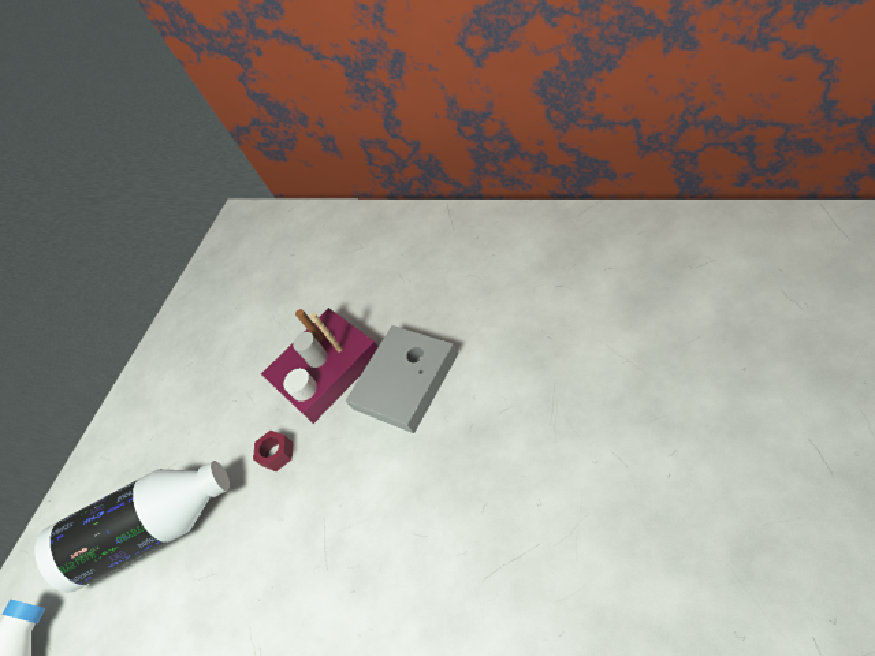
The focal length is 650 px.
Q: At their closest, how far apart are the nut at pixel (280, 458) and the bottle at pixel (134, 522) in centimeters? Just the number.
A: 2.7
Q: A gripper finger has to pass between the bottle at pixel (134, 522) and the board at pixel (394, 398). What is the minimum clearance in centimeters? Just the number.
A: 12.9
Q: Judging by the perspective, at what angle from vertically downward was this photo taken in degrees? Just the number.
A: 39
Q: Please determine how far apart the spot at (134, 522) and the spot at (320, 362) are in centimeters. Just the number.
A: 21.4
